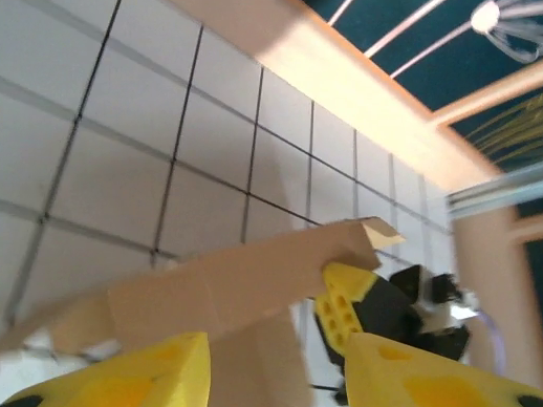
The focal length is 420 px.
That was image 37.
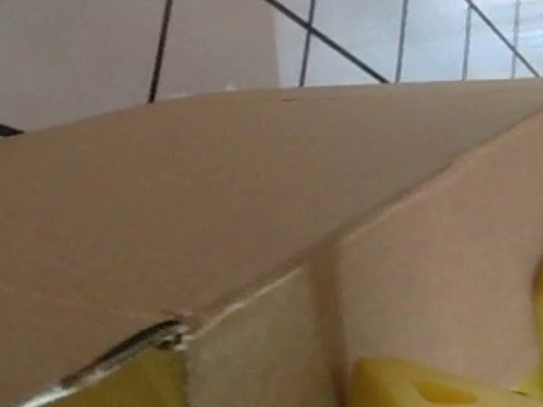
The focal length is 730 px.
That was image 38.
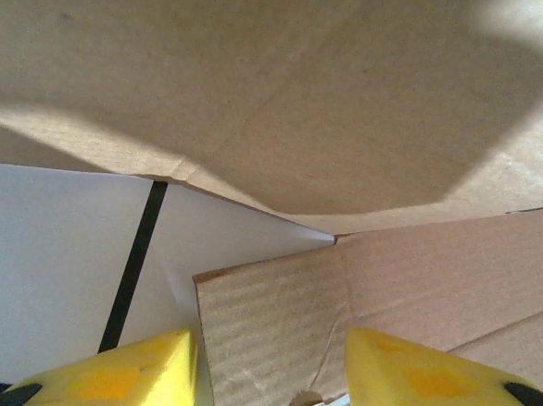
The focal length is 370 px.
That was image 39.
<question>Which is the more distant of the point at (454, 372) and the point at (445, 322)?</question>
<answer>Between the point at (454, 372) and the point at (445, 322), the one lying at greater depth is the point at (445, 322).</answer>
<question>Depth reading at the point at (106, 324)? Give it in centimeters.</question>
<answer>The point at (106, 324) lies at roughly 8.7 centimetres from the camera.</answer>
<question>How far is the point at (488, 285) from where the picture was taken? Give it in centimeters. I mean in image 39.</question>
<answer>The picture puts the point at (488, 285) at a depth of 14.6 centimetres.</answer>
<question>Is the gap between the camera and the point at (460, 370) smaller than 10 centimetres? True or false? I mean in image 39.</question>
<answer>True</answer>
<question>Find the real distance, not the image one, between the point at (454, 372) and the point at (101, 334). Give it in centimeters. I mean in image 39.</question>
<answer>Measured in 3D, the distance from the point at (454, 372) to the point at (101, 334) is 7.7 centimetres.</answer>
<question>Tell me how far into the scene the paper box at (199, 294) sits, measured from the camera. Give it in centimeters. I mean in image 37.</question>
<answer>The depth of the paper box at (199, 294) is 23.8 centimetres.</answer>
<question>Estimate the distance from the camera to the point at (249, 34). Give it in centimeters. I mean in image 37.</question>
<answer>The point at (249, 34) lies at roughly 52.7 centimetres from the camera.</answer>
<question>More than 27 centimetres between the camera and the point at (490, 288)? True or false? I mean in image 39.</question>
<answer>False</answer>
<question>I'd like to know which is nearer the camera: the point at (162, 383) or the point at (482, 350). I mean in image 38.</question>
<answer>In the comparison between the point at (162, 383) and the point at (482, 350), the closer to the camera is the point at (162, 383).</answer>
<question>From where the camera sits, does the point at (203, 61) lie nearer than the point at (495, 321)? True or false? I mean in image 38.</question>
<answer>False</answer>
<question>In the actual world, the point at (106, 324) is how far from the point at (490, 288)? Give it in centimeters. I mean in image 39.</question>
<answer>The vector from the point at (106, 324) to the point at (490, 288) has a length of 14.1 centimetres.</answer>
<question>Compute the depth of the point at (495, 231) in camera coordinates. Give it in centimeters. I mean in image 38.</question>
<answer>The point at (495, 231) has a depth from the camera of 14.9 centimetres.</answer>
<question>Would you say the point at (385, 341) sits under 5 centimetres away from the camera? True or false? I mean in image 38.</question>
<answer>False</answer>
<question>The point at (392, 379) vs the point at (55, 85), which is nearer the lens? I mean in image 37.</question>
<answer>The point at (392, 379) and the point at (55, 85) differ in depth, and the closer of them is the point at (392, 379).</answer>
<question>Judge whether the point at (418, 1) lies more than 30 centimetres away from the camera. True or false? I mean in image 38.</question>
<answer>True</answer>
